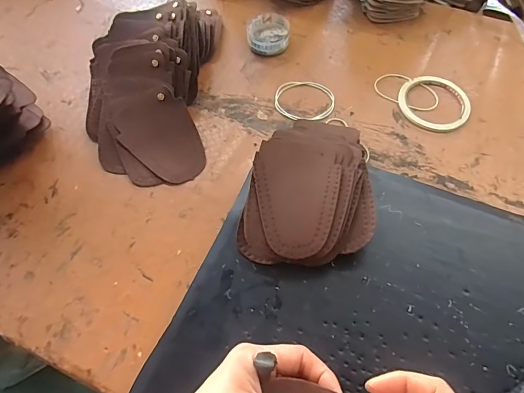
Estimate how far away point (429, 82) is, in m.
0.516
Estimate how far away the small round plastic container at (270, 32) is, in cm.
58.1
